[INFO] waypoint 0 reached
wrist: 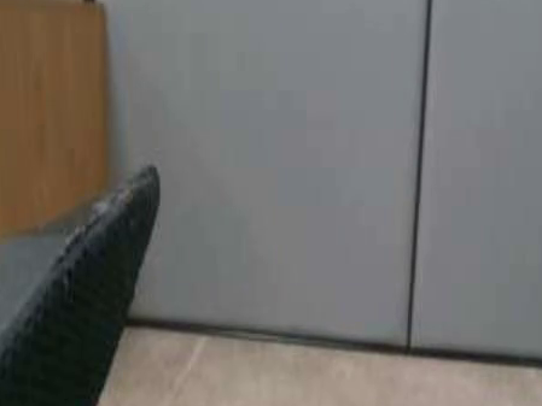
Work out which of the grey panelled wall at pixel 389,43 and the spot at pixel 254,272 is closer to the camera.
The grey panelled wall at pixel 389,43
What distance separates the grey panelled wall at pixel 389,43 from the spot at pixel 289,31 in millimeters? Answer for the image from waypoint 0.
171 mm
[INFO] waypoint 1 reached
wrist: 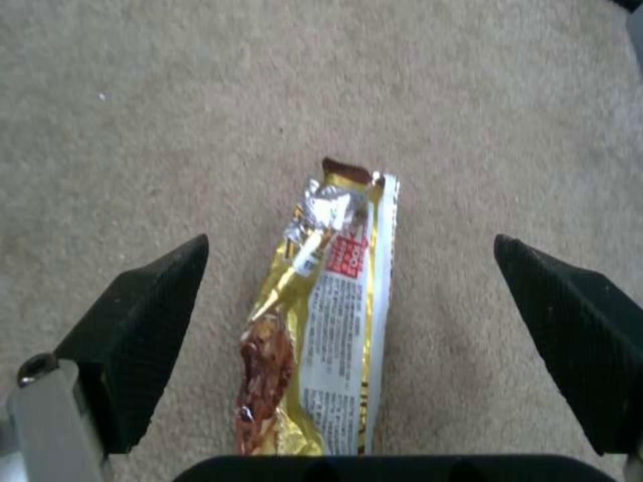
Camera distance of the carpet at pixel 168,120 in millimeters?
161 mm
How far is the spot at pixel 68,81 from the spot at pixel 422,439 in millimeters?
205 mm
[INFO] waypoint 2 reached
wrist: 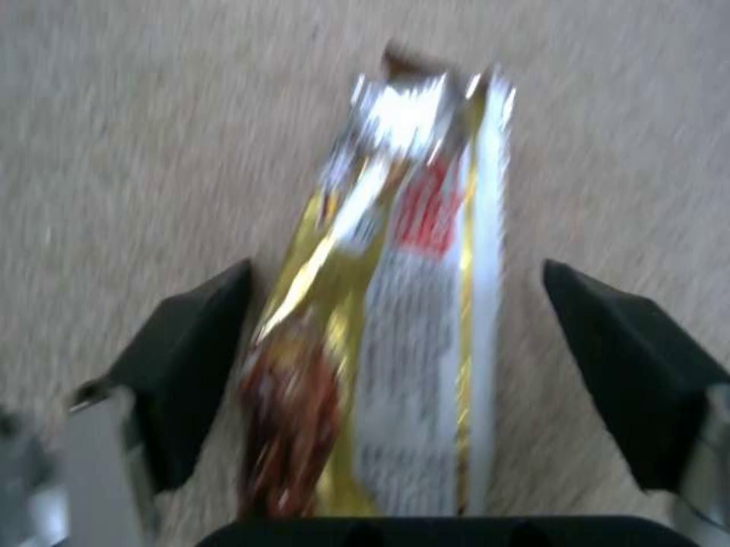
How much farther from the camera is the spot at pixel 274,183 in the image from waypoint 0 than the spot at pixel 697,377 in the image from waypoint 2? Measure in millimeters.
1002 mm
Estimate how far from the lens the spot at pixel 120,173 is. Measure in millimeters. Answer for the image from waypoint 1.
146 mm
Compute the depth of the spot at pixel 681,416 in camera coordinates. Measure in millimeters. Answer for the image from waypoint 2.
76 mm
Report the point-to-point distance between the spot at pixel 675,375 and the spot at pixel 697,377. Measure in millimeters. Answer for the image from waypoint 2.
4 mm
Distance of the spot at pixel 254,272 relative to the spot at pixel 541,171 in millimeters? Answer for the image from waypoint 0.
538 mm
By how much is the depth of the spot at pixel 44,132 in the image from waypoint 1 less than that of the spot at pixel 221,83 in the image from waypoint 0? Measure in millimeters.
915 mm
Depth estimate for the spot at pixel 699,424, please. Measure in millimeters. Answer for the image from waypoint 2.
75 mm
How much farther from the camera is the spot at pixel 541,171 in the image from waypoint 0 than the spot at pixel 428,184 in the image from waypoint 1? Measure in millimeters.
770 mm
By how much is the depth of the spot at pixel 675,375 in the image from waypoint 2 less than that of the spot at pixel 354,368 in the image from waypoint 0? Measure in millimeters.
968 mm
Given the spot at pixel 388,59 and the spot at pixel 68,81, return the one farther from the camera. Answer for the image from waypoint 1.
The spot at pixel 388,59
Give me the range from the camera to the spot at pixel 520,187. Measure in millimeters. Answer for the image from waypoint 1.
208 mm
